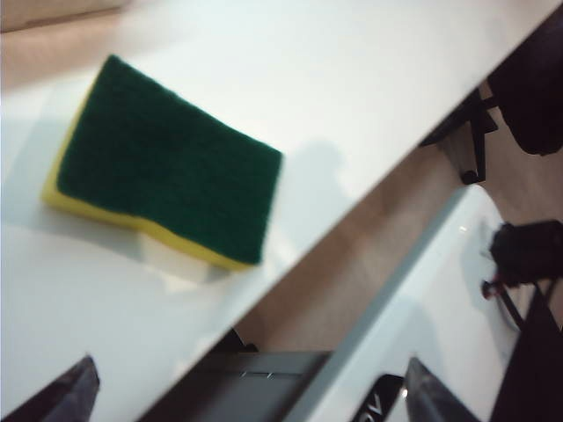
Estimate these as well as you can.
Please report the distance between the lens and the sponge at (163, 168). No need to be exact. -> 185 mm
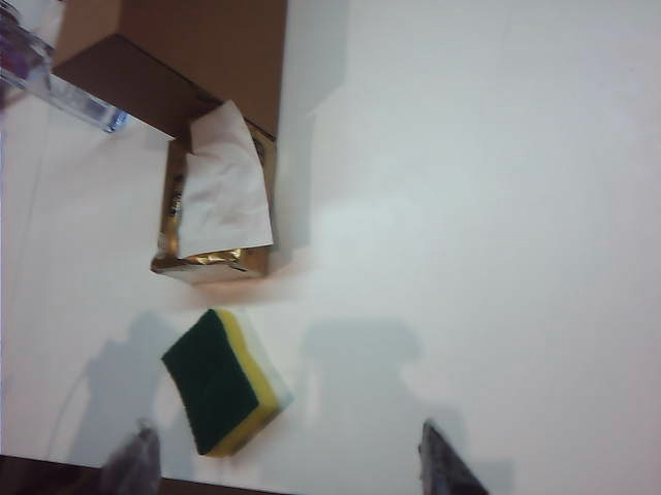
Please report the distance between the lens and point (455, 206). No need to be exact. -> 355 mm
